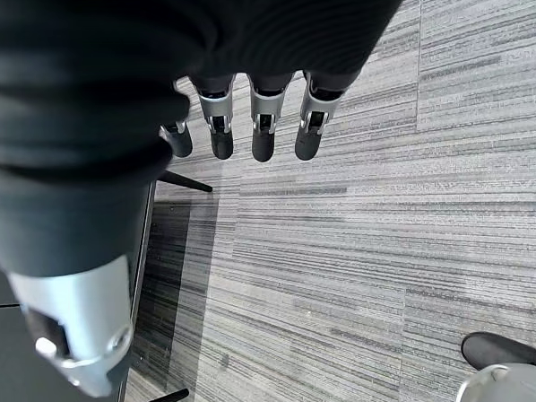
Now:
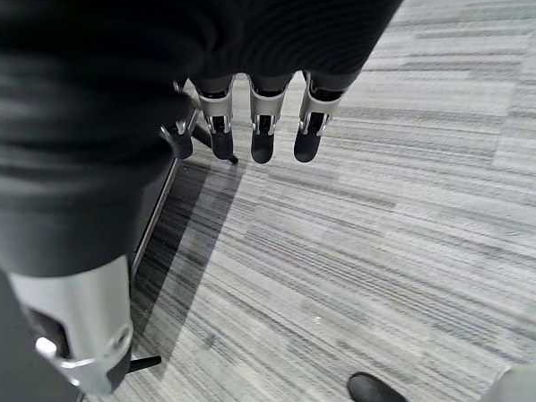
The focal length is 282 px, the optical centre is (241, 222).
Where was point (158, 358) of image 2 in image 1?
[185, 391]
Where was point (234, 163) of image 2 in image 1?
[209, 192]
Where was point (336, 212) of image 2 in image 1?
[300, 211]
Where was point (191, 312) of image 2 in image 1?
[204, 339]
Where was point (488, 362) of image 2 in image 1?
[463, 313]
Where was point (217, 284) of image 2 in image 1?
[219, 306]
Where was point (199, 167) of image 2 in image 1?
[182, 204]
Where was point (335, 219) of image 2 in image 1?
[301, 217]
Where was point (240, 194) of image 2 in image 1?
[220, 217]
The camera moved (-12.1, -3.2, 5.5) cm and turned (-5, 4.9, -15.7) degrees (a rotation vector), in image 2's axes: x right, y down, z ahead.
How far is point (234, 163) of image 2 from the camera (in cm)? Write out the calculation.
Same point in image 1: (209, 192)
Lens distortion: small
With the camera's turn undone = (209, 192) rotated by (5, -4.9, 15.7) degrees = (197, 155)
Disparity in x = 197 - 234 = -37 px
Pixels from centre = 197 - 241 = -44 px
Depth = (focal length * move right - pixels from centre * move ahead) / disparity = (282 * (-12.1) - (-44) * 5.5) / (-37) = (-3412.2 - (-242)) / (-37) = -3170.2 / (-37) = 85.7 cm
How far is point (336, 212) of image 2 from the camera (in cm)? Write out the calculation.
Same point in image 1: (300, 211)
Lens distortion: small
With the camera's turn undone = (300, 211) rotated by (5, -4.9, 15.7) degrees = (280, 200)
Disparity in x = 280 - 336 = -56 px
Pixels from centre = 280 - 241 = 39 px
Depth = (focal length * move right - pixels from centre * move ahead) / disparity = (282 * (-12.1) - 39 * 5.5) / (-56) = (-3412.2 - 214.5) / (-56) = -3626.7 / (-56) = 64.8 cm
